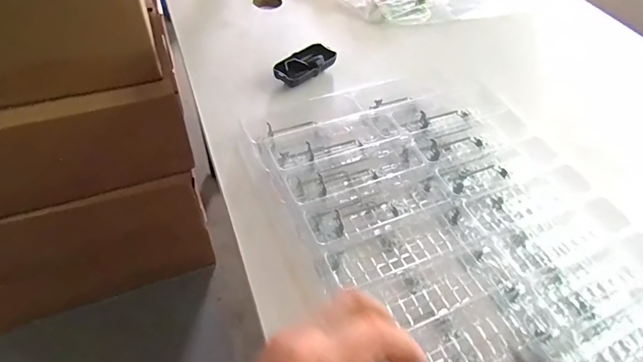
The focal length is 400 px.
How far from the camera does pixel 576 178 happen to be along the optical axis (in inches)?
18.62

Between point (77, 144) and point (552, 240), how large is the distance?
2.718ft

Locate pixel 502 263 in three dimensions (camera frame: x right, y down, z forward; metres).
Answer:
(0.193, 0.088, 0.425)

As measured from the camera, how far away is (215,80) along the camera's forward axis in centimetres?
61.6

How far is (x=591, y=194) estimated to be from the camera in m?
0.46

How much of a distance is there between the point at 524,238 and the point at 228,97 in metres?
0.44

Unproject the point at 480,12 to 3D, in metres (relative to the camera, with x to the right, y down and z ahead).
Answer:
(0.331, -0.352, 0.833)

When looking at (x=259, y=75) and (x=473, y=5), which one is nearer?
(x=259, y=75)

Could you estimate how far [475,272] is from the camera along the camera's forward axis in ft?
1.37

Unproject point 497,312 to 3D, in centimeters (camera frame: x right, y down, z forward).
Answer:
(17.2, 12.8, 39.1)

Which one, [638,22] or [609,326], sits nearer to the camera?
[609,326]

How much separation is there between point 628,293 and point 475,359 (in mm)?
191

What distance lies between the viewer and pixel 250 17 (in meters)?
0.76

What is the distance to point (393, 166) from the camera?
1.629 ft

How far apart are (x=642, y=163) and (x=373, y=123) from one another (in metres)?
0.42

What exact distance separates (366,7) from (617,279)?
621mm

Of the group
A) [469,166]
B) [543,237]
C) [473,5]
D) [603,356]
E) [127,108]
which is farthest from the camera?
[473,5]

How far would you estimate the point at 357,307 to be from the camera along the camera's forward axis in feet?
0.80

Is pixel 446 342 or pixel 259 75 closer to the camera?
pixel 446 342

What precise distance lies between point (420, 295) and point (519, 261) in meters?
0.12

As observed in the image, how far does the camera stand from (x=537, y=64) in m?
0.77

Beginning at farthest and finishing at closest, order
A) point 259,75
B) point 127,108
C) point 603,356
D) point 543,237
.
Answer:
point 127,108
point 259,75
point 543,237
point 603,356

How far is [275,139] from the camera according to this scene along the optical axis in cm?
53.8
